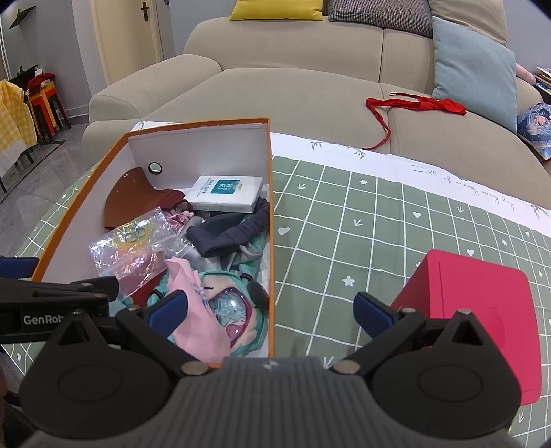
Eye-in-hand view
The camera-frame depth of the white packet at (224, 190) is 33.5 cm.
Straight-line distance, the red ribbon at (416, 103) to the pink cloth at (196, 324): 79.7 cm.
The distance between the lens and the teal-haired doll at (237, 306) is 23.9 cm.
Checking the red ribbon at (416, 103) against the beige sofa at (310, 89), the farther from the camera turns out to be the beige sofa.
